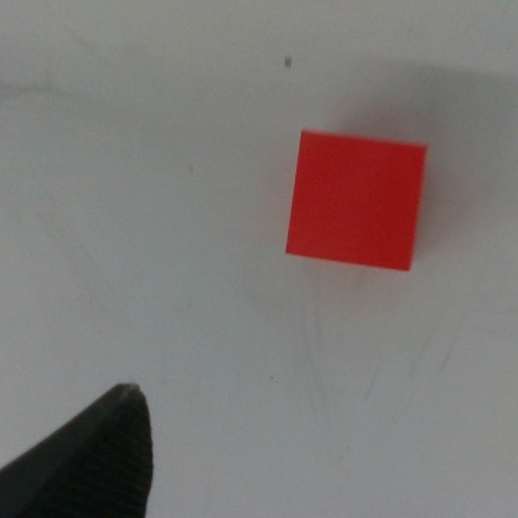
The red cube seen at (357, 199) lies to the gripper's right.
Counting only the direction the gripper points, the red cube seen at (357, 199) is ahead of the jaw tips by 0.142 metres.
